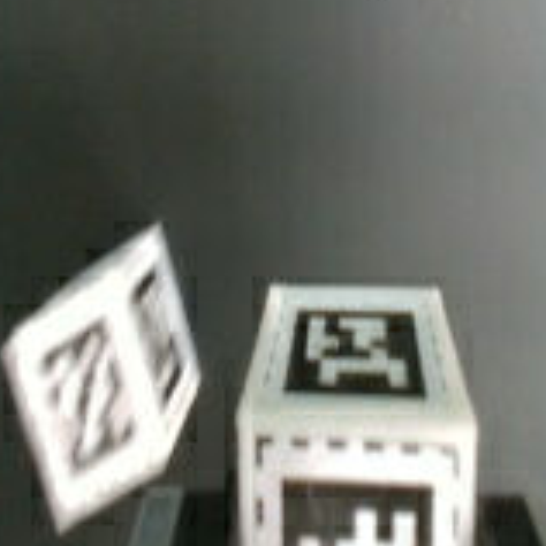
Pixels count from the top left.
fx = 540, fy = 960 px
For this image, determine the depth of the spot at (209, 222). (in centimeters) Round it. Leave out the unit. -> 17
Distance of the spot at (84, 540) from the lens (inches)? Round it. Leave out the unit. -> 7
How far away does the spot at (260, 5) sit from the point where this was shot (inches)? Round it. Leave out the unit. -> 6
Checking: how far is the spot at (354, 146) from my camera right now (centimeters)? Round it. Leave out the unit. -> 16
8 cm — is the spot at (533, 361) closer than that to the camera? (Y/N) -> N
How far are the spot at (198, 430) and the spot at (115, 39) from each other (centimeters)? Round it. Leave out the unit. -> 7
